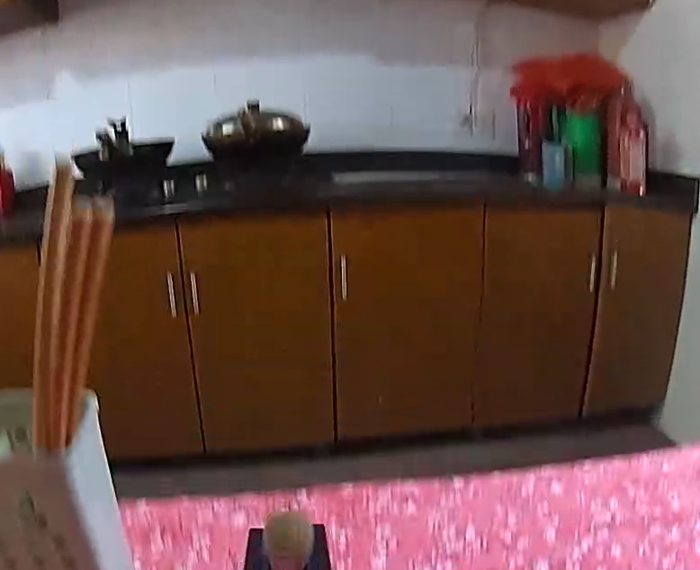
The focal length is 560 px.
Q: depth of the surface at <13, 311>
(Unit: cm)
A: 130.5
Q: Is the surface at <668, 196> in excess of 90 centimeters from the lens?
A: yep
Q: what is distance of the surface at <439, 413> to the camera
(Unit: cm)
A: 158.9
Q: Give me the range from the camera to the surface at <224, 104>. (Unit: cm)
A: 182.2
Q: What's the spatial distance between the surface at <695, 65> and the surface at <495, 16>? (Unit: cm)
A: 76.2
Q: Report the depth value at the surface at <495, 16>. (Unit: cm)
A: 189.5
